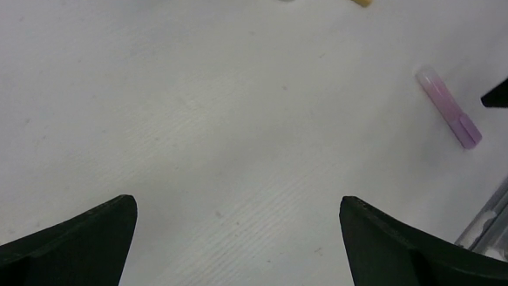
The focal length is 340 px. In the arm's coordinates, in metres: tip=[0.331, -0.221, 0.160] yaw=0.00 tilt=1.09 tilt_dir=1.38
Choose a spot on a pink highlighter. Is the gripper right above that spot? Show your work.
Pink highlighter: pixel (460, 122)
Where the gripper would land: (185, 213)
Error right in the picture ≈ 0.325 m
Error up in the picture ≈ 0.109 m
Picture right, in the arm's axes = (cos(yaw), sin(yaw)) = (cos(0.00), sin(0.00)) = (1.000, 0.000)
Picture up, in the arm's axes = (-sin(yaw), cos(yaw)) = (0.000, 1.000)
Move = error right × picture right + error up × picture up = 0.325 × (1.000, 0.000) + 0.109 × (0.000, 1.000) = (0.325, 0.109) m
Target = tip + move = (0.331, -0.221) + (0.325, 0.109) = (0.656, -0.112) m
Distance to move = √(0.325² + 0.109²) = 0.343 m
Lined up (within 0.02 m)? 0.343 ≥ 0.02, so no
